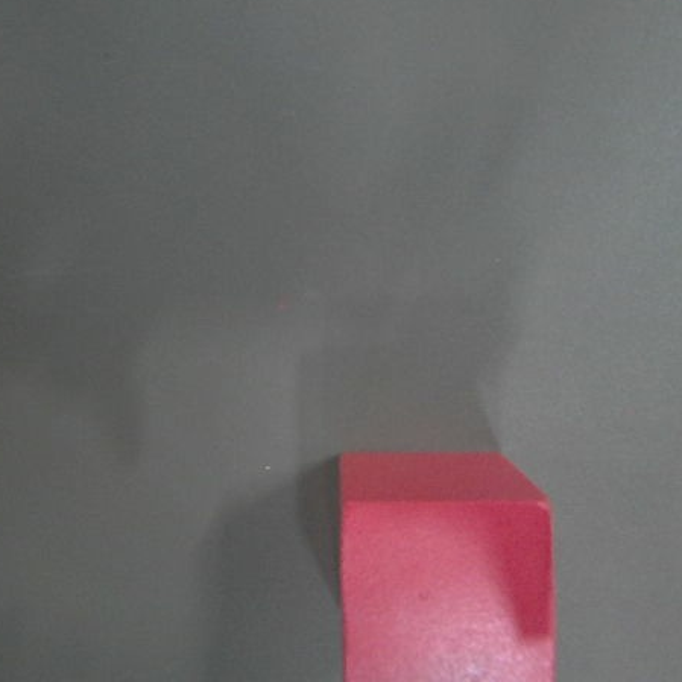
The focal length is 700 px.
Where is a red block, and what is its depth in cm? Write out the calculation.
Location: (445, 571)
Edges: (341, 567), (552, 567)
Apparent span = 552 − 341 = 211 px
Actual span ≈ 5.1 cm
Depth = focal length × actual span / apparent span = 700 × 5.1 / 211 = 16.9 cm
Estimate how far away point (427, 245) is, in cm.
21.6
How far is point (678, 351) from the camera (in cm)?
21.6
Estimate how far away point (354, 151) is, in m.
0.215
